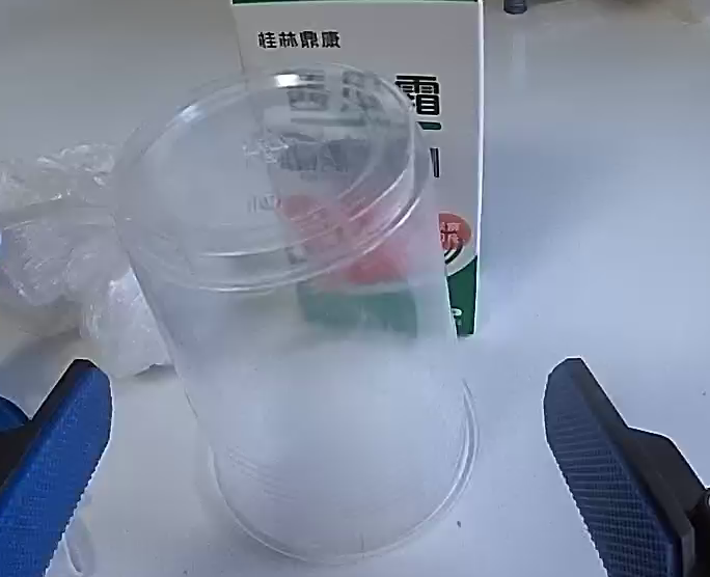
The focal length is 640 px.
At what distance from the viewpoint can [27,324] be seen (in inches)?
7.14

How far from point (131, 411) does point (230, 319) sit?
0.331ft

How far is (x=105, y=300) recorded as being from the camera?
161mm

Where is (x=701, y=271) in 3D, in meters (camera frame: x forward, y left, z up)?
(0.184, -0.111, 0.003)

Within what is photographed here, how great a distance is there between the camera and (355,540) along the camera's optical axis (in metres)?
0.146

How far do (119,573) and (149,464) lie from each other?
32 mm

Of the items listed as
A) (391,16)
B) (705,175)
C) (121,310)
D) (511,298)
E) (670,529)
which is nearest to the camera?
(670,529)

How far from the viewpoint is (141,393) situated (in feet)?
0.588

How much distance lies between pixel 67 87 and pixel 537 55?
0.246 m

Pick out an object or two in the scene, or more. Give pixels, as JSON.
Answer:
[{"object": "crumpled clear plastic bag", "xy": [63, 236]}, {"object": "clear plastic cup", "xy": [312, 339]}]

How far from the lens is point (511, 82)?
0.263 meters

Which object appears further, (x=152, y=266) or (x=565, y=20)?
(x=565, y=20)

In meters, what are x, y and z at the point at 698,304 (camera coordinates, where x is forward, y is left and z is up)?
(0.176, -0.105, -0.007)

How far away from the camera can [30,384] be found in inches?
7.23

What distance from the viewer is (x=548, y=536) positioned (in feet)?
0.458

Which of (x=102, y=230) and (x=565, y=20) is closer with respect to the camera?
(x=102, y=230)

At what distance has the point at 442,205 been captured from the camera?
0.475 ft

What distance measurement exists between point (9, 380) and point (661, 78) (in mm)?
289
